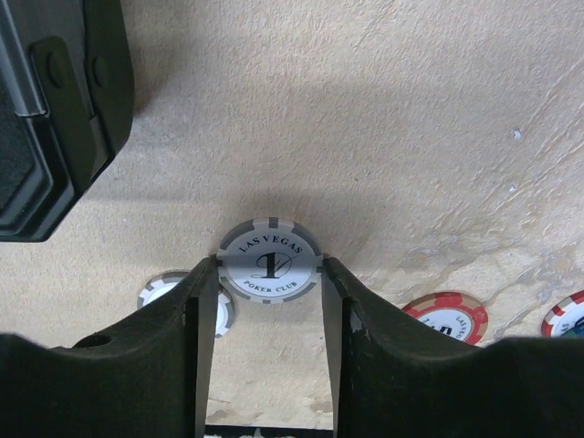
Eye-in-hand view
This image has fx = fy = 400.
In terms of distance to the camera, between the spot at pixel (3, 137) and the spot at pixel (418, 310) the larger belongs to the spot at pixel (418, 310).
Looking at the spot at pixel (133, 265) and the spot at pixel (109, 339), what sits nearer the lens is the spot at pixel (109, 339).
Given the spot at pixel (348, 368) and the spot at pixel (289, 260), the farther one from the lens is the spot at pixel (289, 260).
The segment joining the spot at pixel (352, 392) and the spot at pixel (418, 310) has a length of 3 inches.
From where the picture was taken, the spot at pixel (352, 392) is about 3 inches away.
